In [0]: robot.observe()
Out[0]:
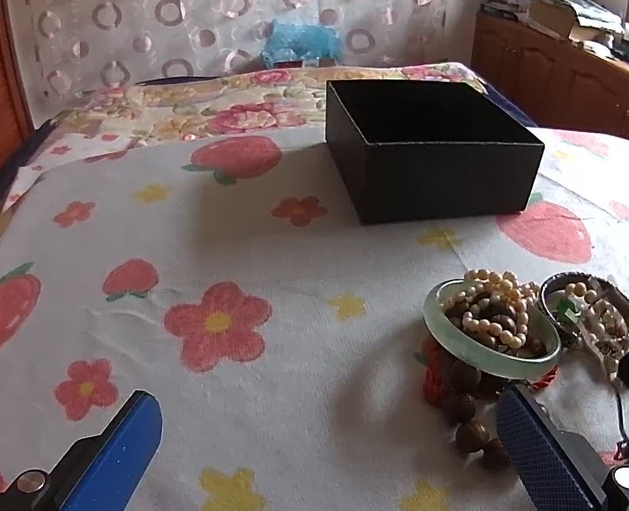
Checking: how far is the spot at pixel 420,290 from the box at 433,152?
8.3 centimeters or so.
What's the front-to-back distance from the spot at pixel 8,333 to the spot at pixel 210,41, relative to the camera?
My estimate is 164.8 centimeters.
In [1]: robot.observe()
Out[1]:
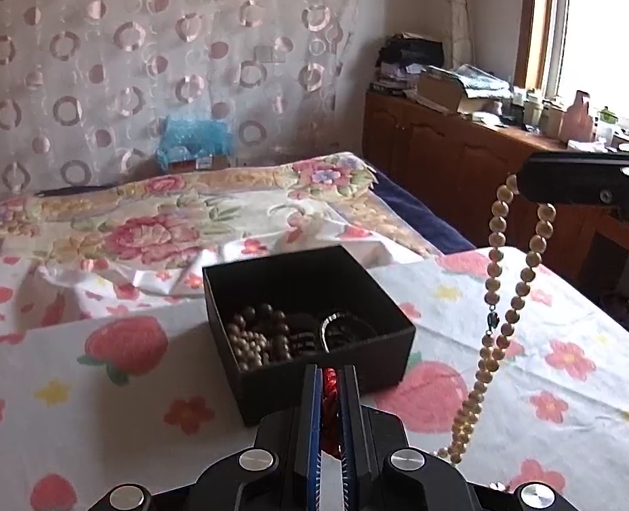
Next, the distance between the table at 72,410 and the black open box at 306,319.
Just about 20.5 centimeters.
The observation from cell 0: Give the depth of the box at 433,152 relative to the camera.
Somewhere near 23.6 centimeters.
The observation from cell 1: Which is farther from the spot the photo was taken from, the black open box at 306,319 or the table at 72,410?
The black open box is deeper.
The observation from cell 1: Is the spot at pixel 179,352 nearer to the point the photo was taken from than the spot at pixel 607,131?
Yes
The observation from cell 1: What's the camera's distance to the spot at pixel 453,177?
It's roughly 180.3 centimeters from the lens.
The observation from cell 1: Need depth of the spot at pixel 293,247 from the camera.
Roughly 99.7 centimeters.
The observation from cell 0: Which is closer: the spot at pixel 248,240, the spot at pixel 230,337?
The spot at pixel 230,337 is nearer.
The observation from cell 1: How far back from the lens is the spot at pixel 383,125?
The depth is 222.0 centimeters.
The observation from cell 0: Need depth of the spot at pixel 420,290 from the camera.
I'd estimate 22.3 centimeters.
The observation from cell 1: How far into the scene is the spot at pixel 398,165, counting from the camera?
Looks like 216.8 centimeters.
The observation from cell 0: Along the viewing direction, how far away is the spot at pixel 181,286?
It's 22.6 centimeters away.
